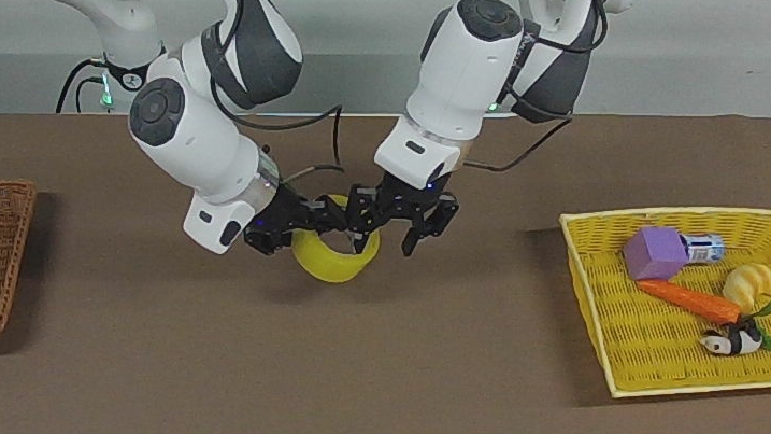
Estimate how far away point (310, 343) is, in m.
0.965
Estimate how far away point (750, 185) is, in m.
1.152
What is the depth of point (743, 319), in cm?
95.9
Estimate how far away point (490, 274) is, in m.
1.041
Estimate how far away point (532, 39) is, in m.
0.724
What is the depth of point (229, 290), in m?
1.018
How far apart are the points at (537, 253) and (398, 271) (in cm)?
23.0
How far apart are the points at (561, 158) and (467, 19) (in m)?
0.605
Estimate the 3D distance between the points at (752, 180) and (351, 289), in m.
0.750
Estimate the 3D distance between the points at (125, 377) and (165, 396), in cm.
6.5
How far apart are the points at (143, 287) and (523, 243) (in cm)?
60.9
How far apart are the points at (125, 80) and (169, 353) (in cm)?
61.0
